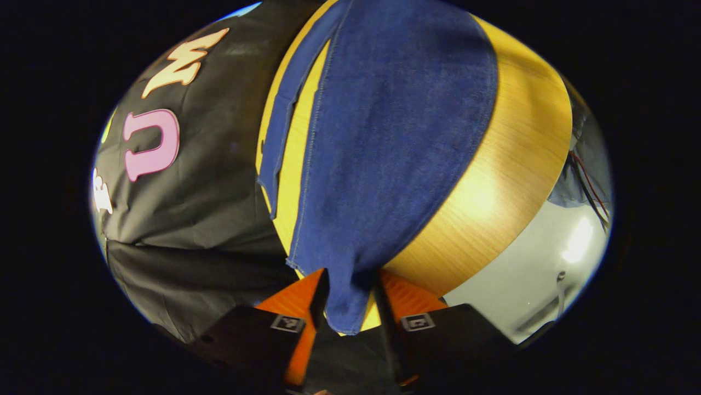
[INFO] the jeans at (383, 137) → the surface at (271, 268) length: 74.3 cm
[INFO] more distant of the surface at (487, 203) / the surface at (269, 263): the surface at (269, 263)
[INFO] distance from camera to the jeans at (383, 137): 11.9 cm
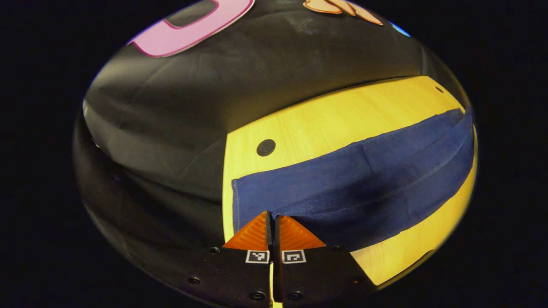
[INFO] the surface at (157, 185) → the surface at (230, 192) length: 42.9 cm
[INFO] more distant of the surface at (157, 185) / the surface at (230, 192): the surface at (157, 185)
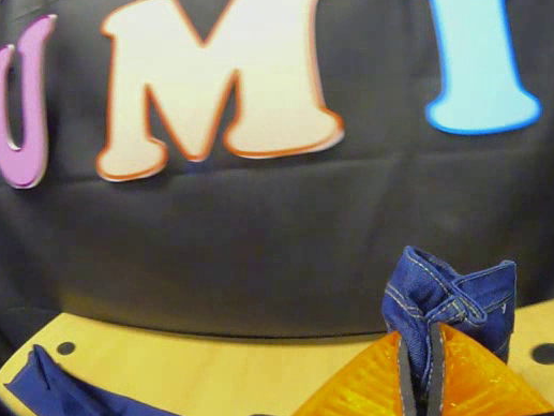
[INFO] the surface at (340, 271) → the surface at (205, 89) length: 37.2 cm
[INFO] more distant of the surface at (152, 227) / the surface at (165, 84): the surface at (152, 227)
